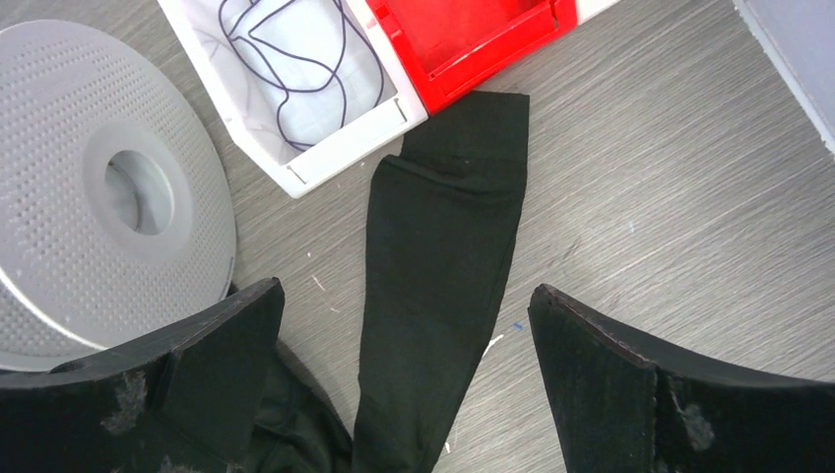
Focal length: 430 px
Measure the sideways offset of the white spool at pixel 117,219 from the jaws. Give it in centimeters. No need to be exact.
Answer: Just about 17cm left.
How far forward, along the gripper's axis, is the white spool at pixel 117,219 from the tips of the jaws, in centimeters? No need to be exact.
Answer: About 8cm, forward only.
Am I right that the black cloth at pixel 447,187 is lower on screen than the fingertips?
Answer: No.
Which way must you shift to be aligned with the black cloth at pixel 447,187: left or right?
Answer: For the black cloth at pixel 447,187, it's right.
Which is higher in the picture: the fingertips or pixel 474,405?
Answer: The fingertips are higher in the picture.
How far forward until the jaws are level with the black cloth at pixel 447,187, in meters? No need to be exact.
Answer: 0.16m ahead.
